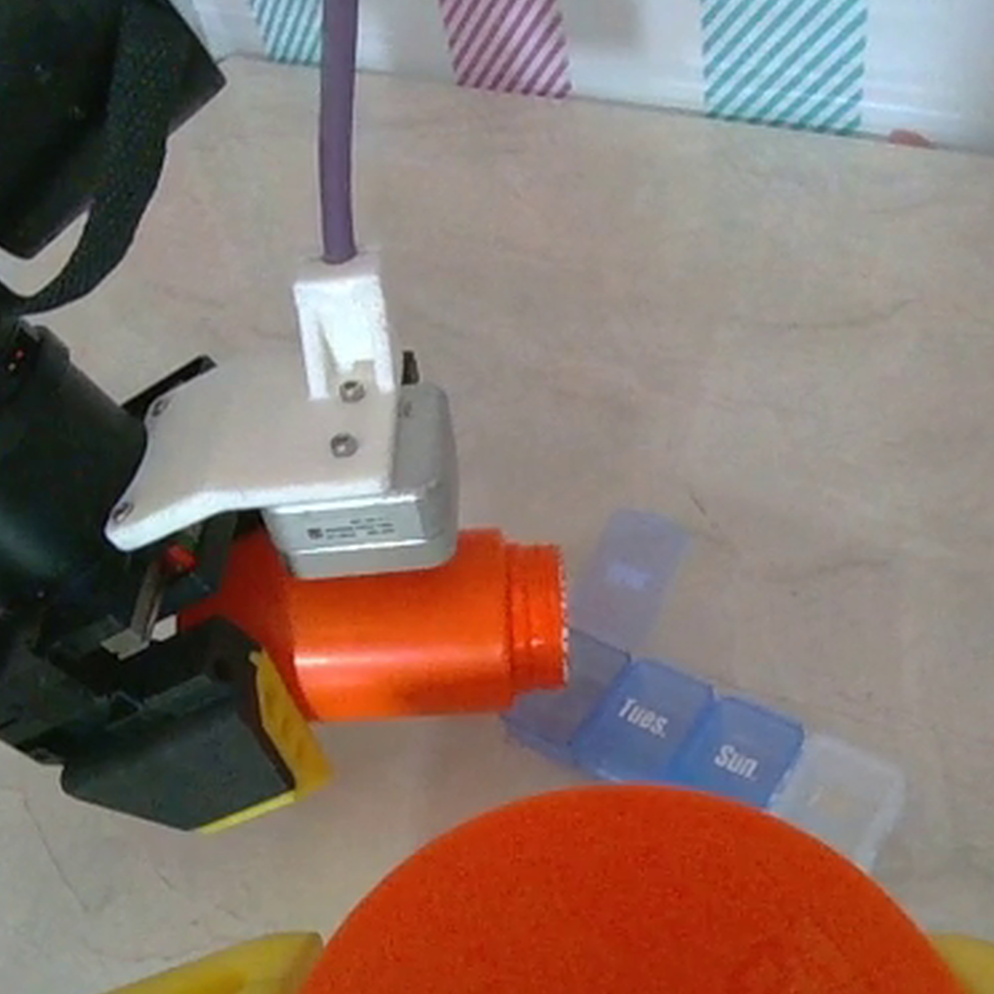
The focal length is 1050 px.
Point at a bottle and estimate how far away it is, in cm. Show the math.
Location: (423, 631)
Edge pixels: (236, 627), (567, 623)
Size in the image = √((567 - 236)² + (627 - 623)²) = 331 px
Real size ≈ 8.4 cm
Depth = focal length × real size / size in the image = 1050 × 8.4 / 331 = 26.6 cm
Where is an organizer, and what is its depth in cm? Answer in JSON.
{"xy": [717, 733], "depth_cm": 29.7}
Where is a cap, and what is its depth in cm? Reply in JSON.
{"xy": [623, 973], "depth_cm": 6.8}
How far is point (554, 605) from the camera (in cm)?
27.5
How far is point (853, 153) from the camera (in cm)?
51.1
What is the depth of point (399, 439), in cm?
23.3
